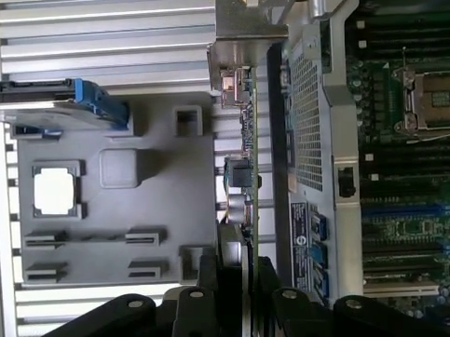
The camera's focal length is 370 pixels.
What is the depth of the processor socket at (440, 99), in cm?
38.7
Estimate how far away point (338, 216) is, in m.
0.238
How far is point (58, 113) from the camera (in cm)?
28.8
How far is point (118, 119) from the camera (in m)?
0.344
